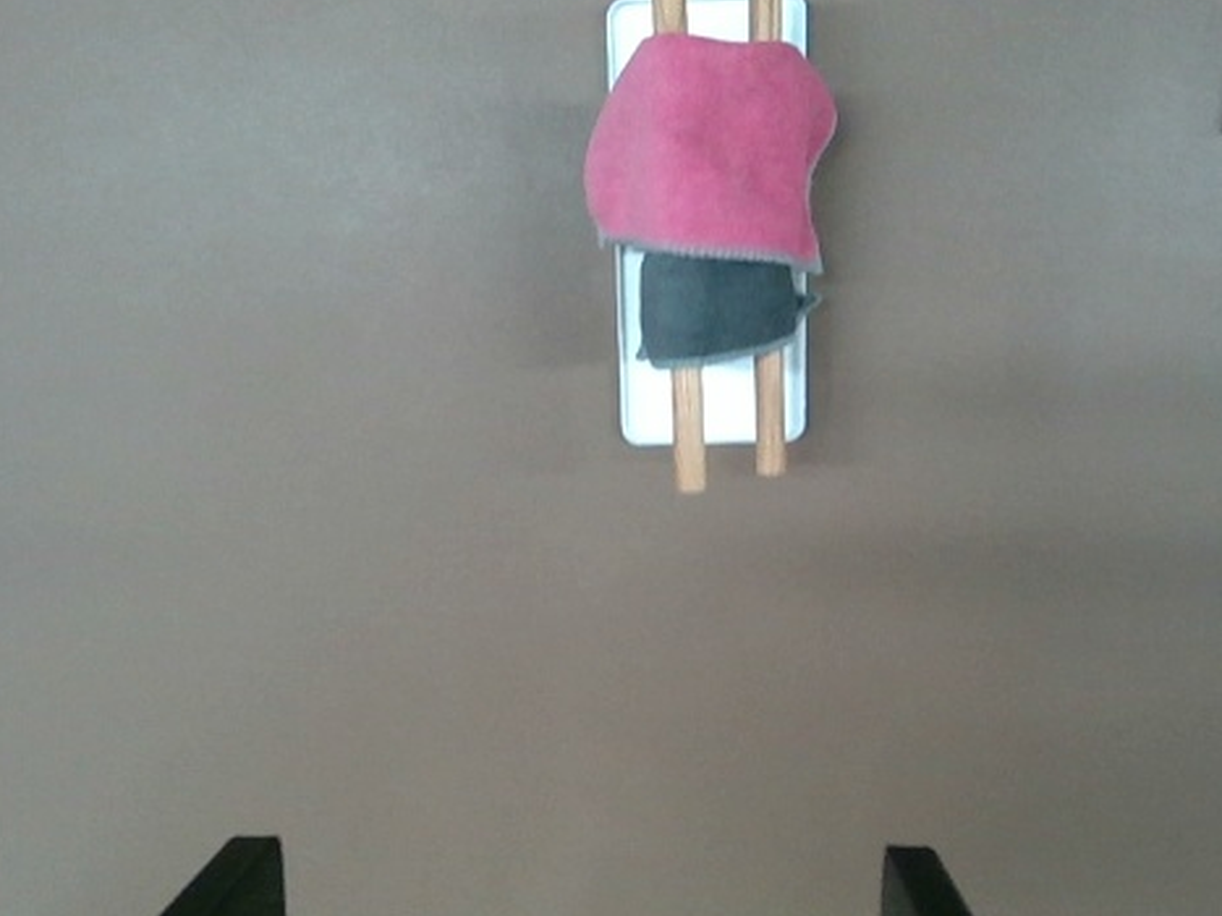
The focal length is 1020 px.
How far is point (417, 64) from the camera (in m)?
0.553
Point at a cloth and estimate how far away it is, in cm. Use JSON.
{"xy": [713, 129], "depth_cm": 43.3}
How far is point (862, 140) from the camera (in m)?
0.554
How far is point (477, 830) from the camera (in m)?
0.669
